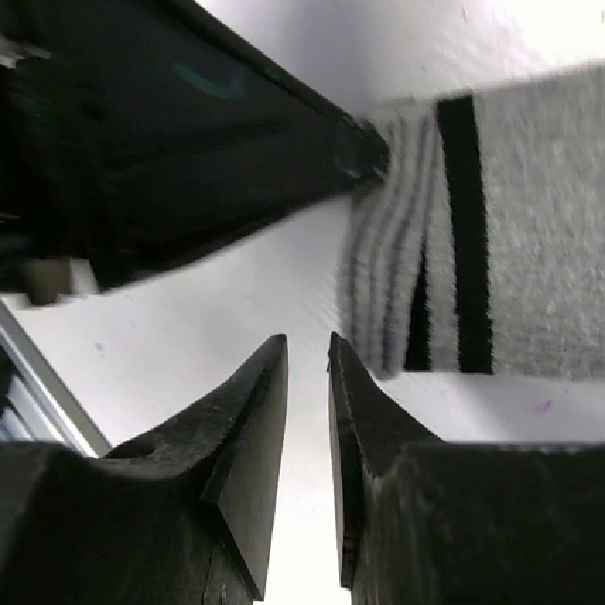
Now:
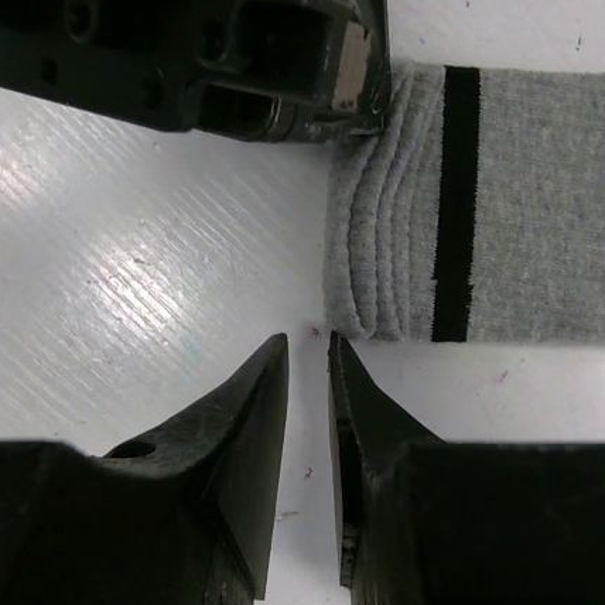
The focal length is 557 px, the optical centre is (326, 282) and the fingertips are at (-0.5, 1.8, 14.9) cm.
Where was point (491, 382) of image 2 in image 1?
[533, 411]
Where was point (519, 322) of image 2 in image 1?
[546, 359]
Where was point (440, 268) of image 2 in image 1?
[460, 303]
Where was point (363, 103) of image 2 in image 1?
[329, 171]
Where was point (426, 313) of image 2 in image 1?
[450, 346]
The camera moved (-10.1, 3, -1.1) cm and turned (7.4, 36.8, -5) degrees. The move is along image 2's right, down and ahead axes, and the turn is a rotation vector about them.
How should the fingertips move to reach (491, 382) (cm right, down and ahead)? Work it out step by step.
Same point in image 1: (533, 411)
Lens distortion: small
Without the rotation = (533, 411) rotated by (-7.4, -36.8, 5) degrees = (147, 491)
Shift in x = 147 - 491 = -344 px
Pixels from centre = 147 - 326 = -179 px
Depth = (focal length * move right - pixels from centre * move ahead) / shift = (557 * (-10.1) - (-179) * (-1.1)) / (-344) = (-5625.7 - 196.9) / (-344) = -5822.6 / (-344) = 16.9 cm
Right of the camera = (x - centre x) * depth / focal length = (491 - 326) * 16.9 / 557 = 5.0 cm
Down from the camera = (y - centre y) * depth / focal length = (382 - 282) * 16.9 / 557 = 3.0 cm
Offset = (right, down, depth) - fingertips = (5.0, 3.0, 16.9) - (-0.5, 1.8, 14.9) = (5.5, 1.2, 2.0) cm
Between the fingers? no
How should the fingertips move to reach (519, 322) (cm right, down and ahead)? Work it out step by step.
Same point in image 1: (546, 359)
Lens distortion: small
Without the rotation = (546, 359) rotated by (-7.4, -36.8, 5) degrees = (164, 436)
Shift in x = 164 - 519 = -355 px
Pixels from centre = 164 - 326 = -162 px
Depth = (focal length * move right - pixels from centre * move ahead) / shift = (557 * (-10.1) - (-162) * (-1.1)) / (-355) = (-5625.7 - 178.2) / (-355) = -5803.9 / (-355) = 16.3 cm
Right of the camera = (x - centre x) * depth / focal length = (519 - 326) * 16.3 / 557 = 5.6 cm
Down from the camera = (y - centre y) * depth / focal length = (322 - 282) * 16.3 / 557 = 1.2 cm
Offset = (right, down, depth) - fingertips = (5.6, 1.2, 16.3) - (-0.5, 1.8, 14.9) = (6.1, -0.6, 1.4) cm
Between the fingers? no
